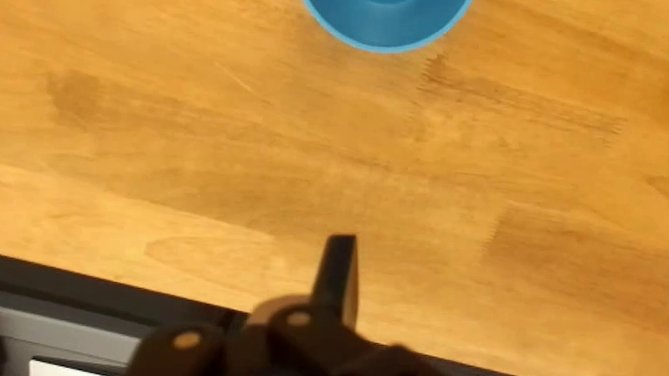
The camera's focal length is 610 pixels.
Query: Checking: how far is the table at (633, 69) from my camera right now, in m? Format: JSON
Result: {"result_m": 0.358}
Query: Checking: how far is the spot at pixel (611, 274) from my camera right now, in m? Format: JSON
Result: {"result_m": 0.425}
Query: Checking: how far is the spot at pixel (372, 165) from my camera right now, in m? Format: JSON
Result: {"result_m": 0.405}
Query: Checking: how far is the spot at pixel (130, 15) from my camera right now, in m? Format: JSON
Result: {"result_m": 0.378}
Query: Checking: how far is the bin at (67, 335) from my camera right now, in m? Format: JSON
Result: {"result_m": 0.885}
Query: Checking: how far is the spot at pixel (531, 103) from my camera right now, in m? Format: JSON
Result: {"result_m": 0.375}
